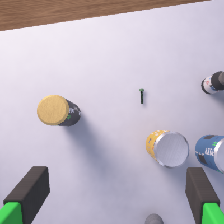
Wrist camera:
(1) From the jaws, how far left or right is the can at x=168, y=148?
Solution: right 0.07 metres
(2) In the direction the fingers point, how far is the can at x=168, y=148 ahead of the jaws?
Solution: about 0.24 metres
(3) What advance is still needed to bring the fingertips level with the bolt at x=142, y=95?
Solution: about 0.39 metres
